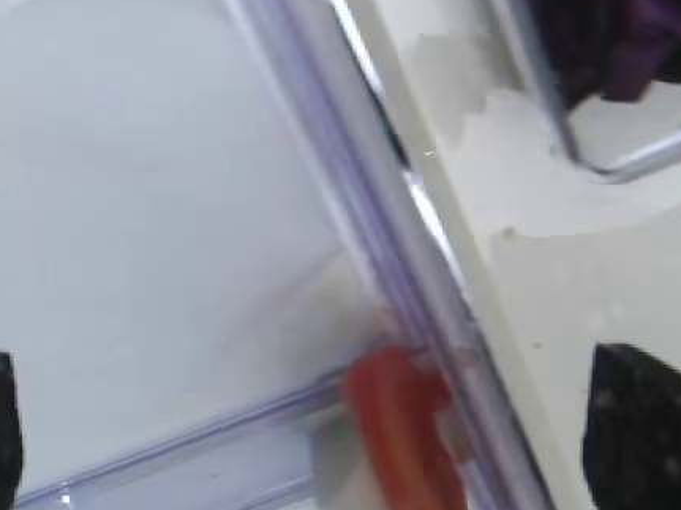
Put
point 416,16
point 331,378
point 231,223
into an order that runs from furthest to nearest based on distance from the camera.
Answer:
point 331,378 > point 231,223 > point 416,16

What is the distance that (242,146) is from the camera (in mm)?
200

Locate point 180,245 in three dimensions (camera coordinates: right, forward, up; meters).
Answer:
(-0.044, 0.210, 0.003)

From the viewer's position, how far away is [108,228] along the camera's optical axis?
0.207 m

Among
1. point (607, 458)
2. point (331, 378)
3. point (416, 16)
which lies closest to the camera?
point (607, 458)

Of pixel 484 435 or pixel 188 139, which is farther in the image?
pixel 484 435

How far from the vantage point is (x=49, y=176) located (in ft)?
0.660

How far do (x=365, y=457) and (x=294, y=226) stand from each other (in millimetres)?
64

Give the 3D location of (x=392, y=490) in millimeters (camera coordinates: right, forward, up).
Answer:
(11, 170, -50)

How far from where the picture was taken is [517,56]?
0.633 feet

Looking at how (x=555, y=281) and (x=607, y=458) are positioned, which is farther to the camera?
(x=555, y=281)

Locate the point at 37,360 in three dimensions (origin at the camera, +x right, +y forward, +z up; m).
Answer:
(-0.088, 0.222, -0.031)

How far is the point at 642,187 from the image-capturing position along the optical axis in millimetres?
208

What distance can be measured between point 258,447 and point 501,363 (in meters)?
0.077

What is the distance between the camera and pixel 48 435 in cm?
23.2

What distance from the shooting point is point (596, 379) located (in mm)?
120

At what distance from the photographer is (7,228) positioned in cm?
20.6

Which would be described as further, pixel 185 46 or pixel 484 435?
pixel 484 435

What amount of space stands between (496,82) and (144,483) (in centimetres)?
15.8

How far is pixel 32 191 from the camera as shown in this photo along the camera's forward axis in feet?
0.664

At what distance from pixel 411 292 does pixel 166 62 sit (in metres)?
0.091

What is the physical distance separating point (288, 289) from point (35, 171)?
0.075 m

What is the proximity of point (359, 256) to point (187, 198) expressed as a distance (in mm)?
50
